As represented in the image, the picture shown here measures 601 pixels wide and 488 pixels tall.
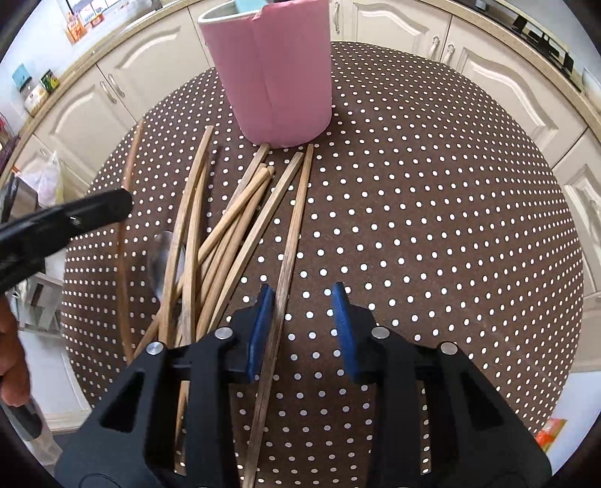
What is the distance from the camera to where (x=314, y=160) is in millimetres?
161

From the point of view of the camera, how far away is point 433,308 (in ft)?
0.382

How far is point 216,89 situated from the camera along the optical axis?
215mm

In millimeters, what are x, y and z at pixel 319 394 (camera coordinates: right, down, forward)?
(9, 90, 105)

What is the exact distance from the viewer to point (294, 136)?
0.161m

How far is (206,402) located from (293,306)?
0.083 meters

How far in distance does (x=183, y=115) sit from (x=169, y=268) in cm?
17.3

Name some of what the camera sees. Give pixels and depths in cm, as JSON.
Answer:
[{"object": "single dark chopstick", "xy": [291, 240], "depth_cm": 13.7}]

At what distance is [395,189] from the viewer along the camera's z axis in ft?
0.483

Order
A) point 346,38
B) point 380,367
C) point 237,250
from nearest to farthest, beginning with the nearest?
point 380,367 < point 237,250 < point 346,38

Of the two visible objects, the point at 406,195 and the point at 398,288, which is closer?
the point at 398,288

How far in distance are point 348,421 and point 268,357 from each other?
2.40 inches

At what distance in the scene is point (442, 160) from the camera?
155 mm

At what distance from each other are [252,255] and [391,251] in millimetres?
84

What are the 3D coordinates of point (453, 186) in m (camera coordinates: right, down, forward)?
(0.115, -0.035, 0.146)

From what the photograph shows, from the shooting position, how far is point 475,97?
187 mm

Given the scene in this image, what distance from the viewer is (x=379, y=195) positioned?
5.77 inches

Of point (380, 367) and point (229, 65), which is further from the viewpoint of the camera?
point (229, 65)
